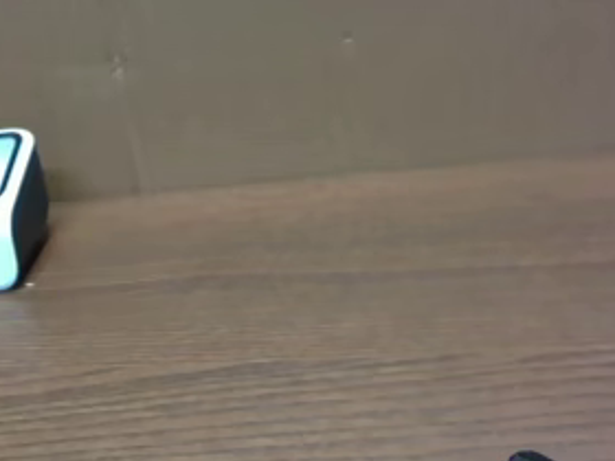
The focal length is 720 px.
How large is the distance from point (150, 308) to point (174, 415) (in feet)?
0.36

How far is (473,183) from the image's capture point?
0.60 m

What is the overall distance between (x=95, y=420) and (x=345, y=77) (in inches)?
13.82

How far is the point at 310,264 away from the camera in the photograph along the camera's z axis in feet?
1.66

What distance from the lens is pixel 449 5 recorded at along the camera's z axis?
1.884 feet

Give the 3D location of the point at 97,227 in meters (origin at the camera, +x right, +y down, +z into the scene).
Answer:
(-0.179, -0.003, 0.588)

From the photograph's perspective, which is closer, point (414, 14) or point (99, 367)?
point (99, 367)

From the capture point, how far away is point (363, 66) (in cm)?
59.4

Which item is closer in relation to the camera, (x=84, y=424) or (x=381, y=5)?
(x=84, y=424)

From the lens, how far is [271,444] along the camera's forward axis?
0.35 metres

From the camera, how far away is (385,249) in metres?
0.52

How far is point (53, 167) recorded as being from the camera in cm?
63.4

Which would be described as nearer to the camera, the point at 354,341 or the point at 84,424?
the point at 84,424

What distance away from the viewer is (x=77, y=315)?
466 mm

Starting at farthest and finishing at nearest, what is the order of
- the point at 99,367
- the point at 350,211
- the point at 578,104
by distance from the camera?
the point at 578,104 → the point at 350,211 → the point at 99,367

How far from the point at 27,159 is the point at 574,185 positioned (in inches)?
16.23

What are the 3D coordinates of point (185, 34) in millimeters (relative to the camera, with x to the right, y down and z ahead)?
(-101, -162, 580)

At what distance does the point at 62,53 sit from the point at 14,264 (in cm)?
20.2

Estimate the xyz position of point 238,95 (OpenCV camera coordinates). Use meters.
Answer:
(-0.060, -0.114, 0.604)

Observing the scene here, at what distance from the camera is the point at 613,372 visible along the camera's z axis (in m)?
0.39

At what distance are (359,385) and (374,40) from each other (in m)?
0.30

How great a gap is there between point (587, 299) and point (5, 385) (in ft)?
1.12

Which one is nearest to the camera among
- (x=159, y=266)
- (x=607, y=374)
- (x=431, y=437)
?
(x=431, y=437)
